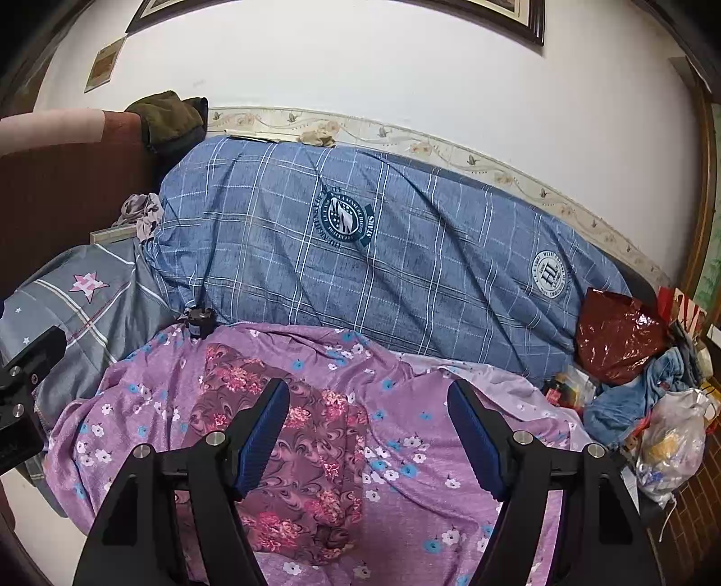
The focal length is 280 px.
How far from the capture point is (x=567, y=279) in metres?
0.61

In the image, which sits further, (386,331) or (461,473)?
(386,331)

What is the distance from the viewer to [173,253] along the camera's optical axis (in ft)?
1.85

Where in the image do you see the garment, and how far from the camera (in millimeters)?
[288,455], 325 millimeters

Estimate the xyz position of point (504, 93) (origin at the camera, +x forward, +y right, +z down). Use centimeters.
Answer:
(64.7, 48.2, -73.6)

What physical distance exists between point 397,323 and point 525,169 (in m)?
0.72

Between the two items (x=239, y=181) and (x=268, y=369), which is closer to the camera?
(x=268, y=369)

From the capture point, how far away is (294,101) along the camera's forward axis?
703 millimetres

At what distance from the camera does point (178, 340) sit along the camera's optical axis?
491 mm

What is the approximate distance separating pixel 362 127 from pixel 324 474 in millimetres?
897

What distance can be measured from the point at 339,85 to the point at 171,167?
598mm

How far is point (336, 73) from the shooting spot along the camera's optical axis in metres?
0.66

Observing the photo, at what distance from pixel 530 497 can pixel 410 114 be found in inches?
37.33

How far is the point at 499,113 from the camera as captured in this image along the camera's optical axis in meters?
0.69

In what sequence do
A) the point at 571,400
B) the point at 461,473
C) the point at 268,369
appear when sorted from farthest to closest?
1. the point at 571,400
2. the point at 268,369
3. the point at 461,473

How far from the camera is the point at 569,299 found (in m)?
0.62

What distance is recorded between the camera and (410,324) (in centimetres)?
61.6

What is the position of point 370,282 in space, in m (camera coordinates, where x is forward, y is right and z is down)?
(0.612, 0.012, -0.053)
